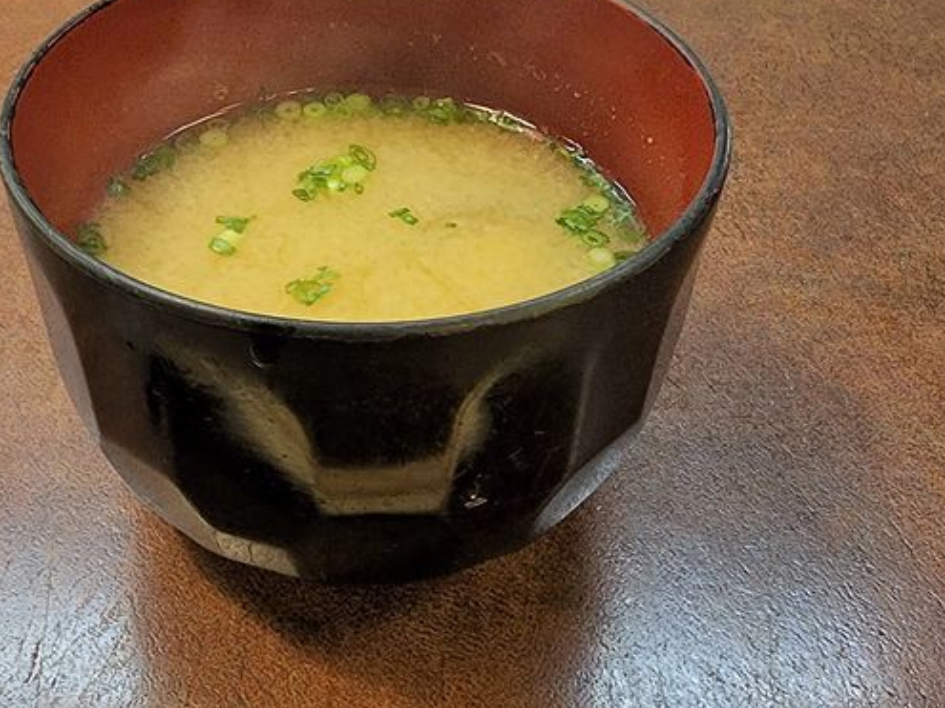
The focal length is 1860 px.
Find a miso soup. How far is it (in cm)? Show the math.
Location: (363, 210)
Endpoints: (77, 233), (634, 210)
Size in the image = √((634 − 77)² + (233 − 210)²) = 557 px
Actual size ≈ 10.4 cm
Distance = focal length × actual size / size in the image = 1860 × 10.4 / 557 = 34.7 cm
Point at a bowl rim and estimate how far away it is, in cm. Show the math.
Location: (363, 329)
Endpoints: (2, 174), (718, 186)
Size in the image = √((718 − 2)² + (186 − 174)²) = 716 px
Actual size ≈ 10.2 cm
Distance = focal length × actual size / size in the image = 1860 × 10.2 / 716 = 26.5 cm
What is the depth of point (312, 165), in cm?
35.9
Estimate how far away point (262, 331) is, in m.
0.260
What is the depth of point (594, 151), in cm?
35.4
